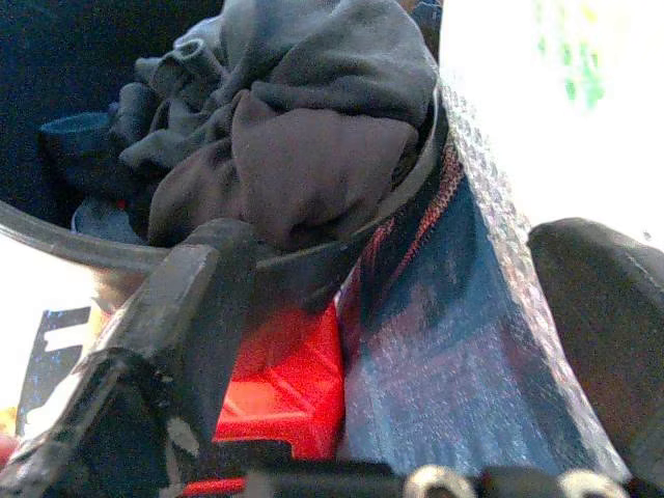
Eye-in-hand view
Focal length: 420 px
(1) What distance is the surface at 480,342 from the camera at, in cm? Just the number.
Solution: 21.5
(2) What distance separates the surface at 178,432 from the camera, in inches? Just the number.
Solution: 2.5
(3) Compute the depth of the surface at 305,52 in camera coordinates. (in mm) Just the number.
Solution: 200
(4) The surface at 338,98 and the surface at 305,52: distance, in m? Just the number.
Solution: 0.027
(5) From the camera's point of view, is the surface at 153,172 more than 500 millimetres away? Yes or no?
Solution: no
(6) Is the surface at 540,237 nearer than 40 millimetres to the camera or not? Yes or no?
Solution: no
